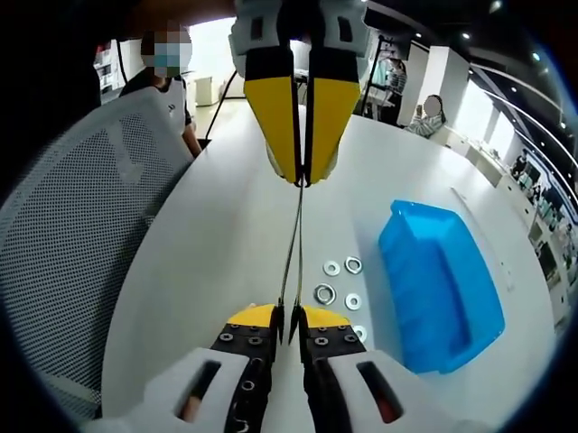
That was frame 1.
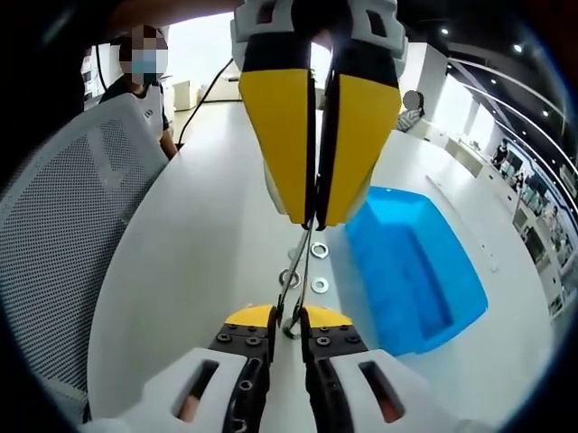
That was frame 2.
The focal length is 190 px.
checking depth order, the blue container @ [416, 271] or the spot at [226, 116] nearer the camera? the blue container @ [416, 271]
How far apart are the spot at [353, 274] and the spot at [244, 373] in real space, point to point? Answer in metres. approx. 0.148 metres
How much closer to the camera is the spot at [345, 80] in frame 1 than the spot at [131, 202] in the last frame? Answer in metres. 0.145 metres
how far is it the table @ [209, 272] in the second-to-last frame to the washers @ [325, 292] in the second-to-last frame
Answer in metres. approx. 0.104 metres
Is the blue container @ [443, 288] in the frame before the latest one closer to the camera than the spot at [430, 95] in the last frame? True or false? true
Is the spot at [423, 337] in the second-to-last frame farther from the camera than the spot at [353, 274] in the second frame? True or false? false
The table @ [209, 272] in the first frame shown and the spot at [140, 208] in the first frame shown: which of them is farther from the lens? the spot at [140, 208] in the first frame shown
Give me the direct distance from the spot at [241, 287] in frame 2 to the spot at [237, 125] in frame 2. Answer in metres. approx. 0.411 metres
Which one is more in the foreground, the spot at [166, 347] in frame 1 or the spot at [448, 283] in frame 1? the spot at [166, 347] in frame 1
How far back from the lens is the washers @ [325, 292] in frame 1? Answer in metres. approx. 0.155 metres
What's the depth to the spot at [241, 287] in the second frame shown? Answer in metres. approx. 0.149 metres
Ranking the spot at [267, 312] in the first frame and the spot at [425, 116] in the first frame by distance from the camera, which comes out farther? the spot at [425, 116] in the first frame
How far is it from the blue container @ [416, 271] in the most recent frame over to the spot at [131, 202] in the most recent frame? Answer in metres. approx. 0.388 metres
